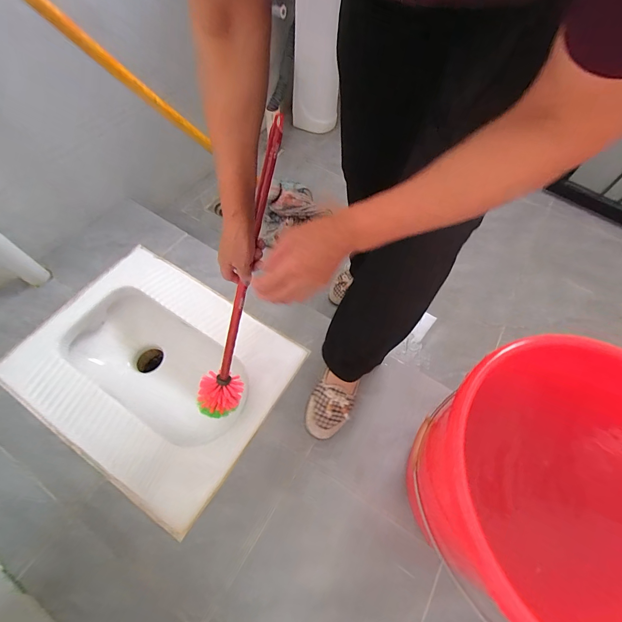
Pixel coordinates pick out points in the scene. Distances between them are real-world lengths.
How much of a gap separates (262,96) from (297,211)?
26.85 inches

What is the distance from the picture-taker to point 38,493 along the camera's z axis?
24.61 inches

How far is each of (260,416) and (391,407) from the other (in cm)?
28.9

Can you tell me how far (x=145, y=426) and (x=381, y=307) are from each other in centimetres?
54.6

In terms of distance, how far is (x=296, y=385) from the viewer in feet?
2.396

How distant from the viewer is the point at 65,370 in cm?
73.4

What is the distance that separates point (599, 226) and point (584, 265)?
195 millimetres

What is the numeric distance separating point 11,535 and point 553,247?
5.308ft

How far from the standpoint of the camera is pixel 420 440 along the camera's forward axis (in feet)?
1.701

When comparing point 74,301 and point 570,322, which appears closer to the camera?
point 74,301

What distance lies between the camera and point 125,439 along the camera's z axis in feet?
2.201

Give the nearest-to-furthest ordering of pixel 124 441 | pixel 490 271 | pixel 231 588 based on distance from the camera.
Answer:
pixel 231 588 < pixel 124 441 < pixel 490 271

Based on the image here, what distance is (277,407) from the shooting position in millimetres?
705

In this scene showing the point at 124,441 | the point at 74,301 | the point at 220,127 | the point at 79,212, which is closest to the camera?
the point at 220,127

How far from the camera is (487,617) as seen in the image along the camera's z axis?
351 millimetres

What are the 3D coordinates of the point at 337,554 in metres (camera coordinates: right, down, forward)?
(0.048, 0.431, 0.575)

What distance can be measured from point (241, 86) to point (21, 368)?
29.75 inches

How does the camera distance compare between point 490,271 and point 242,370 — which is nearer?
point 242,370

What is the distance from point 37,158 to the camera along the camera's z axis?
80.5 centimetres

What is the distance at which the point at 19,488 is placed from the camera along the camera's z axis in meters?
0.623

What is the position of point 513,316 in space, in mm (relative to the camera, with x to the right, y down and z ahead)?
(638, 18, 985)

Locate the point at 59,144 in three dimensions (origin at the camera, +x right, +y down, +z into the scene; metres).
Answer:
(-0.664, -0.441, 0.863)

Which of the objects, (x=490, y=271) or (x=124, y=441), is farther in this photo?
(x=490, y=271)
